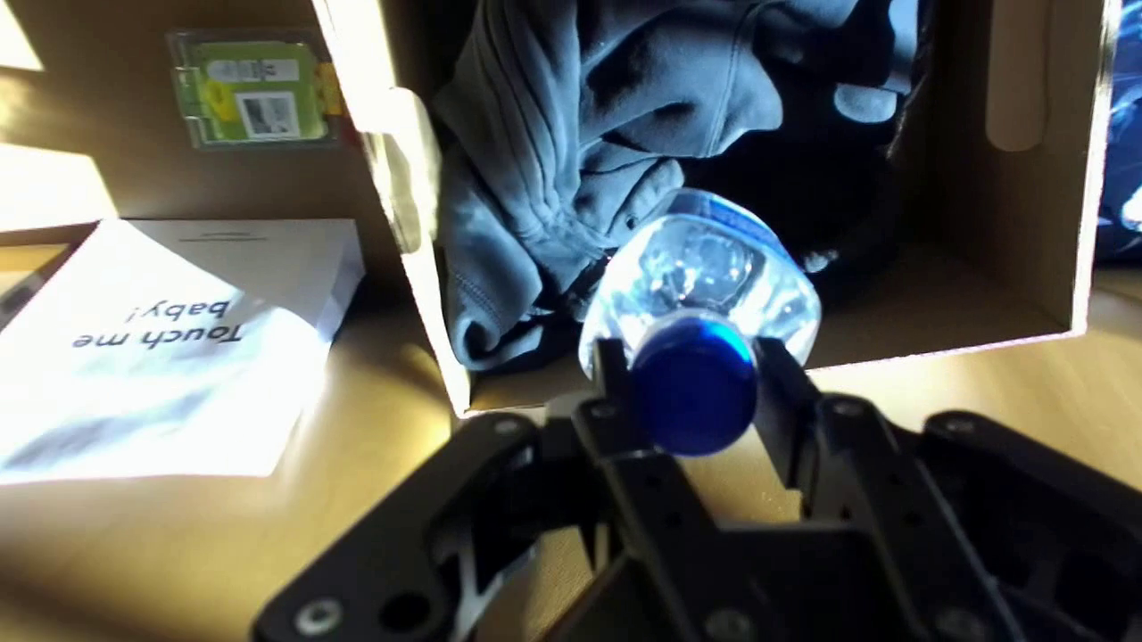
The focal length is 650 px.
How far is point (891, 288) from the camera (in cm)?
47.3
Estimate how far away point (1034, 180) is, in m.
0.39
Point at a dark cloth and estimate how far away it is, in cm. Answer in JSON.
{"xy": [604, 87], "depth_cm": 40.8}
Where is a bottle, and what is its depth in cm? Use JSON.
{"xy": [703, 286], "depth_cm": 19.1}
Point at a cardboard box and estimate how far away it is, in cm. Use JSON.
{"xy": [985, 286], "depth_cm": 44.6}
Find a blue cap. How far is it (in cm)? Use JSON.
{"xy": [691, 368], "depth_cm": 15.5}
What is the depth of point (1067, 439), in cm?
41.4
